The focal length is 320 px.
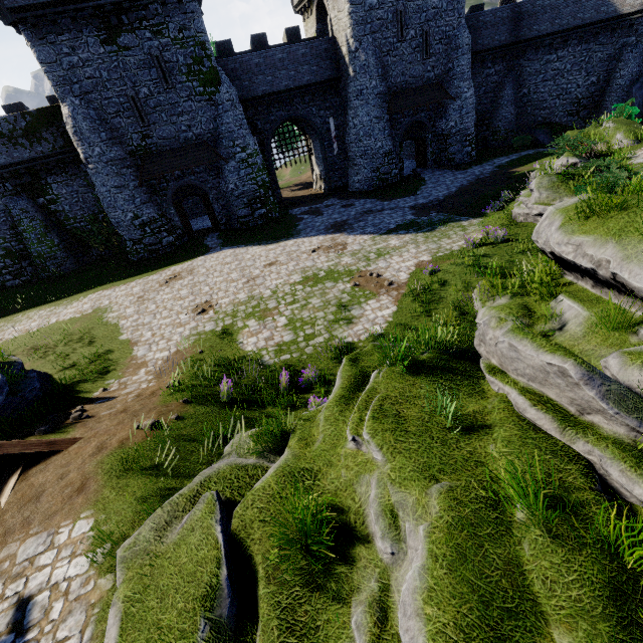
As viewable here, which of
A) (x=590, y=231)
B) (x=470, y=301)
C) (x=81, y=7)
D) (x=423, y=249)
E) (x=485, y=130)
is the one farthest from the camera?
(x=485, y=130)

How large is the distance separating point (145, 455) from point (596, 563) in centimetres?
700

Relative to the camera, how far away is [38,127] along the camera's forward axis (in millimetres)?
21625

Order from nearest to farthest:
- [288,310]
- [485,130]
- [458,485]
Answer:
[458,485] < [288,310] < [485,130]

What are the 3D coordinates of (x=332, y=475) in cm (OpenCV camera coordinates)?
(16, 230, 480)

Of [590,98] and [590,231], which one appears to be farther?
[590,98]

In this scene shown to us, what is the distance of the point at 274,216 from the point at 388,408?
24156mm

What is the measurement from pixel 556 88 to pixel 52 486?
4150cm

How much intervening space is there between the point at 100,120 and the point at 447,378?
26072 millimetres

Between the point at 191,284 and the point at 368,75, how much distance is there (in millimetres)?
20716

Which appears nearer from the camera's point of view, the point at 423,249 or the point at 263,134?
the point at 423,249

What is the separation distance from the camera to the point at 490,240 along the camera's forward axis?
14266 millimetres

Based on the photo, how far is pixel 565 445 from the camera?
14.1ft

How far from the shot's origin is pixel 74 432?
7836mm

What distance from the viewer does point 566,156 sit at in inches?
595

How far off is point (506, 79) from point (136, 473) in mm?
40132

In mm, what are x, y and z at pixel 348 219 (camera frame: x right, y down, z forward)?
(1834, -7023, 22141)

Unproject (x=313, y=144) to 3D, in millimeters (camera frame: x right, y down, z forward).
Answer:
(-722, -16995, 30812)

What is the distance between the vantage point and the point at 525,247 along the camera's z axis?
1266 cm

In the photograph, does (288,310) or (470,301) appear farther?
(288,310)

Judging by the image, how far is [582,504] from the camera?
3.55 m

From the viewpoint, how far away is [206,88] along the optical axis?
21703mm

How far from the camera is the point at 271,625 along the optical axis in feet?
11.7
